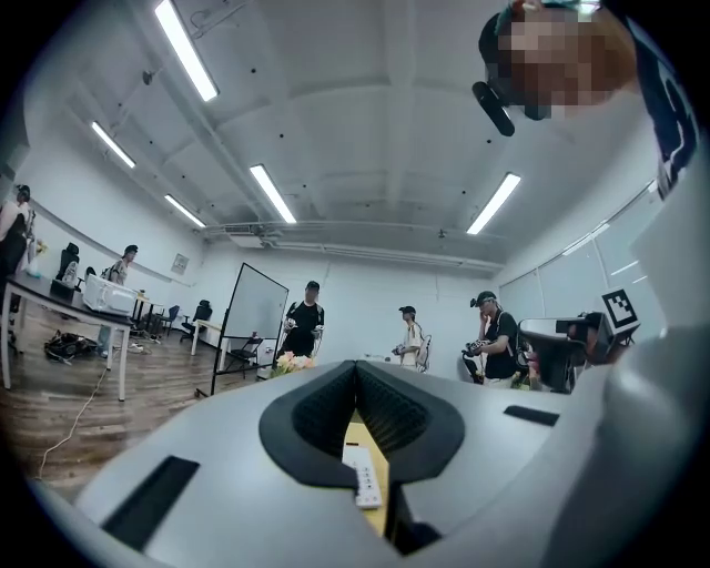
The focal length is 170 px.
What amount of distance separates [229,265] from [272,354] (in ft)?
10.148

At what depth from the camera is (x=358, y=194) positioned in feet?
10.721

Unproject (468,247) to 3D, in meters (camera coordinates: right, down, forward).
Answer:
(2.733, -0.799, 3.514)

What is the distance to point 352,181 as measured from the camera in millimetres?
2965

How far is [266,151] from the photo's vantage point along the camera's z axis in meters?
2.311

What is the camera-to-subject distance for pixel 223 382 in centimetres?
199.6

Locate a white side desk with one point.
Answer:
[38, 288]

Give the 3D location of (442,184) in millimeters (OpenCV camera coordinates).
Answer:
(1634, -1800, 2659)

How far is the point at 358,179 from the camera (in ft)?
9.525

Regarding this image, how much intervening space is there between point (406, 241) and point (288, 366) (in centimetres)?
382.4

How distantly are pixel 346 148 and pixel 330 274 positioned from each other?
2.592 meters

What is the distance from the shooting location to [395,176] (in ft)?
8.986

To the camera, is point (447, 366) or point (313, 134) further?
point (447, 366)

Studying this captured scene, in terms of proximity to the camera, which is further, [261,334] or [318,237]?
[318,237]

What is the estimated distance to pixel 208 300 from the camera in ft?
13.312

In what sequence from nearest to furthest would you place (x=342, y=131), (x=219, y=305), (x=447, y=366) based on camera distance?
(x=342, y=131)
(x=447, y=366)
(x=219, y=305)

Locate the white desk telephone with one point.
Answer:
(363, 476)

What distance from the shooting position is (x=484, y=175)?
2213 millimetres

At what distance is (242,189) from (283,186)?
85.7 centimetres
